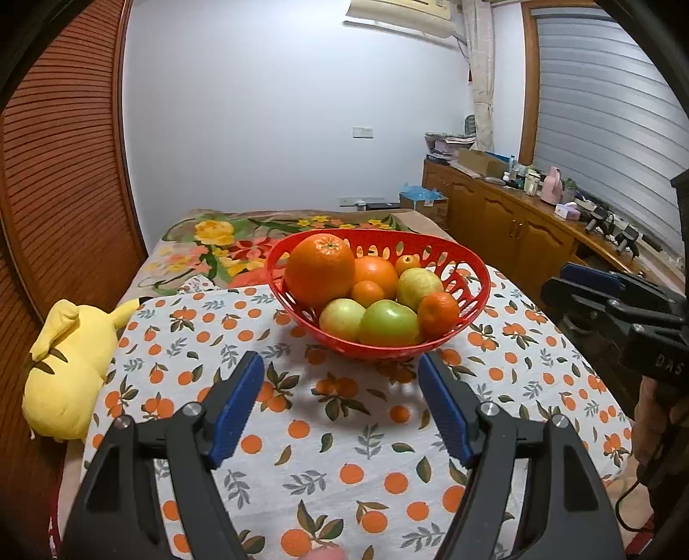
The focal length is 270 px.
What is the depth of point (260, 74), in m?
1.42
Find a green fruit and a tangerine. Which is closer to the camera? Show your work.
Green fruit: pixel (388, 323), depth ≈ 21.7 cm
Tangerine: pixel (319, 271), depth ≈ 25.5 cm
Depths: 21.7 < 25.5
Closer: green fruit
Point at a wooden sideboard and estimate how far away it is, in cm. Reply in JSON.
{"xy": [513, 230], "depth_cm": 130.6}
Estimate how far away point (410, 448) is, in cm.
20.7
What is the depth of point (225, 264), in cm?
98.2
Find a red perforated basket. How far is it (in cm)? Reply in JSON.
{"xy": [448, 259], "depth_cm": 33.6}
